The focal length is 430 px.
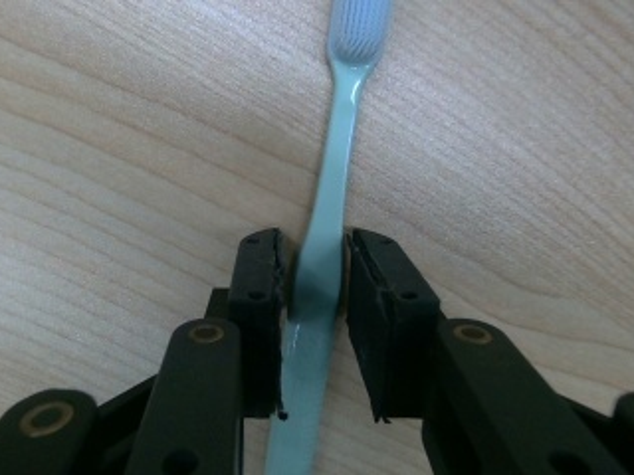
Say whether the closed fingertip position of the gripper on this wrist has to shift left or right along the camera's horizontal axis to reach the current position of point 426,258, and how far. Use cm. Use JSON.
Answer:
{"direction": "right", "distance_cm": 2.9}

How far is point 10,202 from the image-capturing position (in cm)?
10.0

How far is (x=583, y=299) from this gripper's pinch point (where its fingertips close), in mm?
70

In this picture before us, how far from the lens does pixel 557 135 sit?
0.347 ft

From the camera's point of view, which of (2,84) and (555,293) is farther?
(555,293)

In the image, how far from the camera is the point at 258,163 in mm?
102

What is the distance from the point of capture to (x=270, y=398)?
75 mm

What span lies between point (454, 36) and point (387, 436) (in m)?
0.104

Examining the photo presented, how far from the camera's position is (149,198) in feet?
0.336

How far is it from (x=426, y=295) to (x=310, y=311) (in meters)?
0.028

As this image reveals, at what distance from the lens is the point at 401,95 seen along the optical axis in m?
0.101

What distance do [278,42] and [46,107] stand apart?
5.6cm

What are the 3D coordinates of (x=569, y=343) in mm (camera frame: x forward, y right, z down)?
(119, 66, 28)

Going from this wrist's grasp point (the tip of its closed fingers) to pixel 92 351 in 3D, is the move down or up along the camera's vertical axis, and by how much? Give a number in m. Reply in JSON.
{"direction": "down", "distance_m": 0.024}

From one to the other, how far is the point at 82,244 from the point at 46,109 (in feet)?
0.109

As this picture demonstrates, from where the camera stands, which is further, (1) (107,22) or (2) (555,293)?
(2) (555,293)

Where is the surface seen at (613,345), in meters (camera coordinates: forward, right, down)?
(0.120, 0.078, 0.029)

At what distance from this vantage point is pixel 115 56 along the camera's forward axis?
3.71 inches

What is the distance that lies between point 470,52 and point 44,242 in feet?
0.367

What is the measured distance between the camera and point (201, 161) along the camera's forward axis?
0.332 ft

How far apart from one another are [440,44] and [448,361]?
0.232ft

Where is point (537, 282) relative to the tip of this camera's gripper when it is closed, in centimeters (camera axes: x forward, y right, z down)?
(0.2, 5.7, 0.5)

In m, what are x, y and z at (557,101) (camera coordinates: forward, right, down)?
(0.104, 0.055, -0.031)

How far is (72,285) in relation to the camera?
10.6 centimetres
